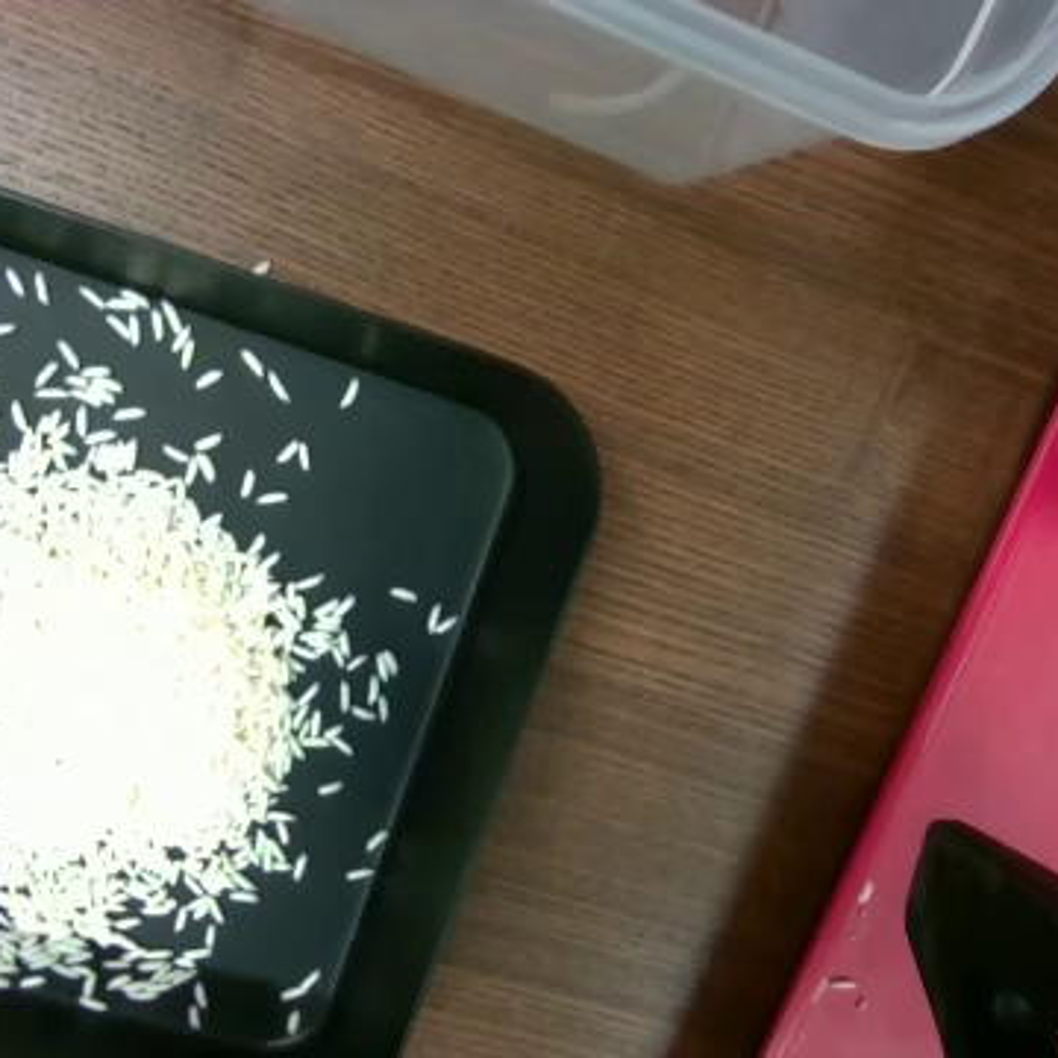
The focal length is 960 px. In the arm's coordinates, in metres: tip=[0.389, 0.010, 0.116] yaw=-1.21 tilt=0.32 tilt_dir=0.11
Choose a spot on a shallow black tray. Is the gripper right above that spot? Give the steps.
Shallow black tray: pixel (545, 530)
Where the gripper would land: (407, 601)
Gap right in the picture ≈ 0.031 m
Gap up in the picture ≈ 0.017 m
Picture right, in the arm's axes = (cos(yaw), sin(yaw)) = (cos(-1.21), sin(-1.21)) = (0.353, -0.936)
Picture up, in the arm's axes = (-sin(yaw), cos(yaw)) = (0.936, 0.353)
Move = gap right × picture right + gap up × picture up = 0.031 × (0.353, -0.936) + 0.017 × (0.936, 0.353) = (0.027, -0.023) m
New position = tip + move = (0.389, 0.010) + (0.027, -0.023) = (0.416, -0.013) m
Length of the move = √(0.027² + (-0.023)²) = 0.035 m
Lined up (within 0.02 m)? 0.035 ≥ 0.02, so no
